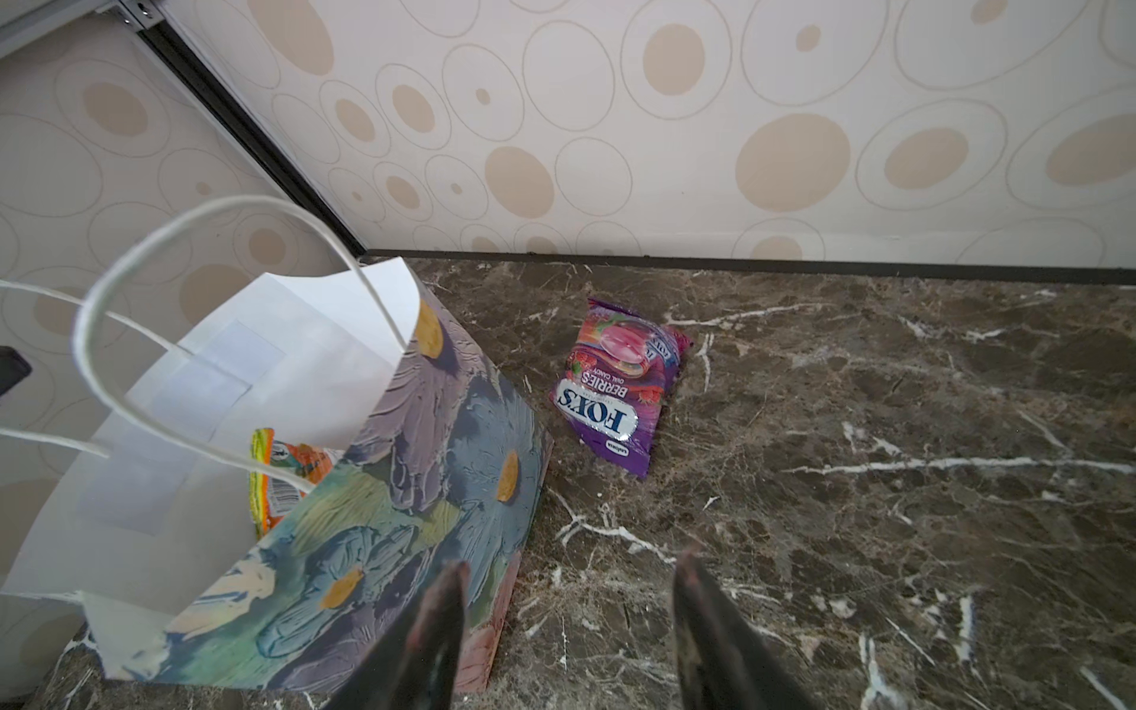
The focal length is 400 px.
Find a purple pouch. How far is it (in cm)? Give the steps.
Position in the image: (625, 356)
Opposite edges: (591, 449), (645, 320)
Apparent size = sqrt((645 - 591)**2 + (449 - 320)**2) = 140 px
Physical size ~ 13.9 cm
Depth = focal length * physical size / apparent size = 400 * 13.9 / 140 = 39.7 cm
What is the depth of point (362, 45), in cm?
47.2
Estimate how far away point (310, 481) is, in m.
0.249
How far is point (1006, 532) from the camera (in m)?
0.287
